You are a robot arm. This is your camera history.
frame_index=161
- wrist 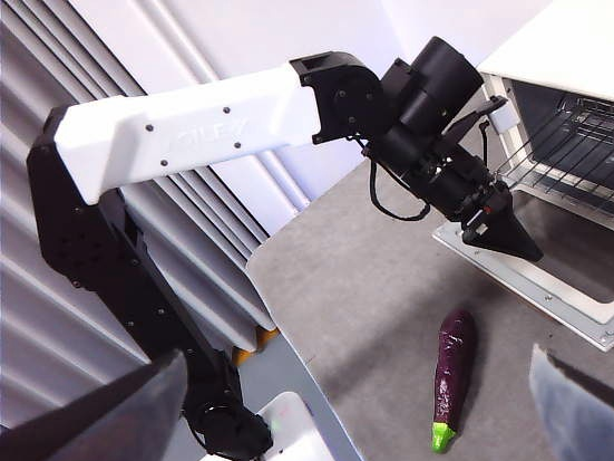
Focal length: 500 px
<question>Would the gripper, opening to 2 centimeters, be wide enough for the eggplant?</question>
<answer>no</answer>
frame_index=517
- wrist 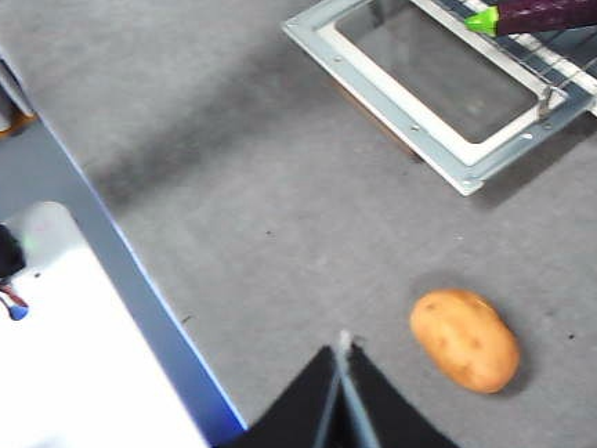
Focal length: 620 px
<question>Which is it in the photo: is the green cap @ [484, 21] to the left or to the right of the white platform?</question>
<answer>right</answer>
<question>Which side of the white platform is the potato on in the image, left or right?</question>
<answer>right</answer>
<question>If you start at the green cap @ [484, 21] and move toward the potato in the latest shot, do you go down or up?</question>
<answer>down</answer>
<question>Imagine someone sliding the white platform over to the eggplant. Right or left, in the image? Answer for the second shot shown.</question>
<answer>right</answer>
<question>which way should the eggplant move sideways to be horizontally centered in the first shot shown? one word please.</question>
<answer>left</answer>
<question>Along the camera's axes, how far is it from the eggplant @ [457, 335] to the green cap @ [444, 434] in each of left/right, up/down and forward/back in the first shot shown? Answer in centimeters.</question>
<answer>2.3 left, 9.9 down, 4.8 back</answer>
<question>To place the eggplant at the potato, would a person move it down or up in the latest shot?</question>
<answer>down</answer>
